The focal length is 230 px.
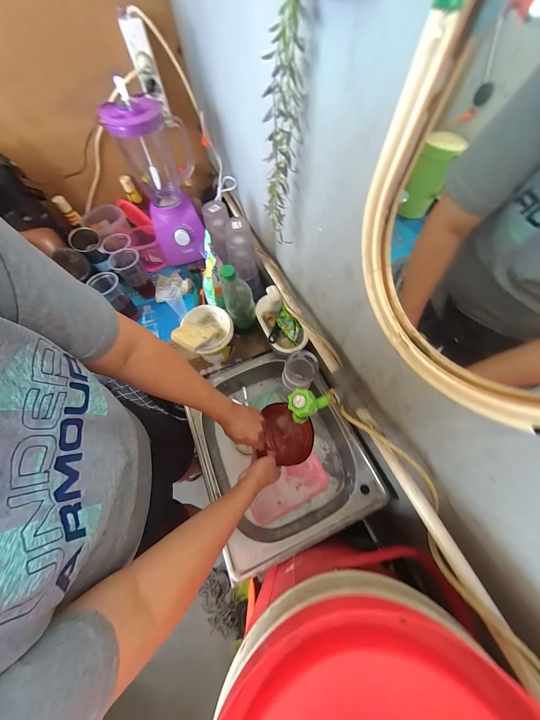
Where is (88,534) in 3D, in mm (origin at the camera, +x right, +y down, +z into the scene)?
(-186, 179, 236)

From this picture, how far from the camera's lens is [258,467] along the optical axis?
0.50 meters

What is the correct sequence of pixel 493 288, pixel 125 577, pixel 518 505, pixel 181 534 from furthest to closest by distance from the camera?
pixel 493 288 → pixel 181 534 → pixel 125 577 → pixel 518 505

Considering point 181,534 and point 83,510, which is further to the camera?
point 181,534

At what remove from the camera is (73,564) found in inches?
8.51

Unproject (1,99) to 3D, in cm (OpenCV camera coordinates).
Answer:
(-68.9, -66.8, 58.8)

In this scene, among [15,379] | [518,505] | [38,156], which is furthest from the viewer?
[38,156]

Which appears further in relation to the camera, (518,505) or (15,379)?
(518,505)

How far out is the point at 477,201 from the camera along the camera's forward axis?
0.45 metres

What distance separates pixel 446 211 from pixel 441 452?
0.49 m

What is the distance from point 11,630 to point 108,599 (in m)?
0.14

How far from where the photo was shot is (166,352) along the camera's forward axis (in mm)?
409

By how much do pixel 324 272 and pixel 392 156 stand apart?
0.867ft

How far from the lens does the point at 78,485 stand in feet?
0.81

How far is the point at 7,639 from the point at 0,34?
109.0 centimetres

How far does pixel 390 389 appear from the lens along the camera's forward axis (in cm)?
39.4

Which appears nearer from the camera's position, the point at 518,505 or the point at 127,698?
the point at 518,505

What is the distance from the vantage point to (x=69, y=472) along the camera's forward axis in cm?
24.0

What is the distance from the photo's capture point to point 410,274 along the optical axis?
55.1cm

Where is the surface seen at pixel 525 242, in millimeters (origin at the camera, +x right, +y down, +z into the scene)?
(475, -218, 426)

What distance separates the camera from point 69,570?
0.21 metres

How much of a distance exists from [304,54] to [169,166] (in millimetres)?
750

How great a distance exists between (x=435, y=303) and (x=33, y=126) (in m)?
1.25
